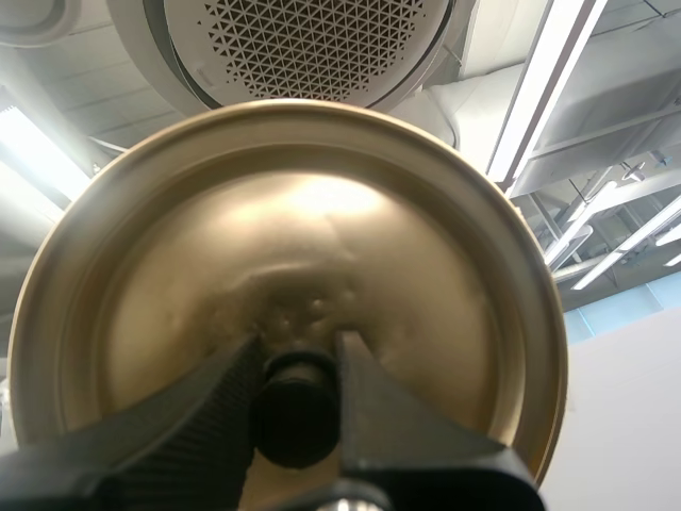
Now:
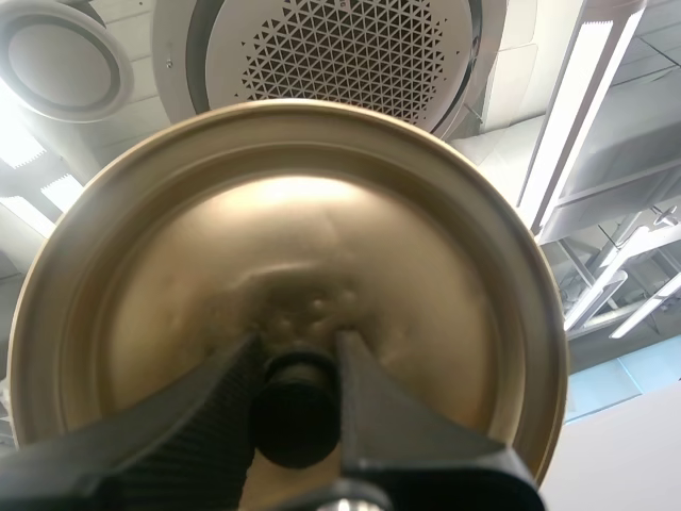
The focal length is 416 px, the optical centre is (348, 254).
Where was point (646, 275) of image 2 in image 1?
[609, 230]
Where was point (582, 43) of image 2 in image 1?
out of view
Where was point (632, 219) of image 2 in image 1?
[602, 174]
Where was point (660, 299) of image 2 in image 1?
[620, 253]
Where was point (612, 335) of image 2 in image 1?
[574, 287]
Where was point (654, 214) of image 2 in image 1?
[623, 169]
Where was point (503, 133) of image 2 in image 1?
[482, 81]
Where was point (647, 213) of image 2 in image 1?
[616, 168]
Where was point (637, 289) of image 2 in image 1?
[601, 243]
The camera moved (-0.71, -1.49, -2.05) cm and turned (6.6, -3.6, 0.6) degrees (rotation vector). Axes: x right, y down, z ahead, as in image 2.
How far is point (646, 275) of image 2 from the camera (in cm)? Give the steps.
Match in image 1: (609, 230)
Lens distortion: small
Without the rotation = (609, 230) rotated by (-6.6, 3.6, -0.6) degrees = (647, 275)
Disparity in x = 647 − 646 = 1 px, too small to triangulate
Depth ≈ 529.1 cm
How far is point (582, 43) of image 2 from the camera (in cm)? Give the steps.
Match in image 1: out of view, so can't triangulate
Depth ≈ 136.7 cm
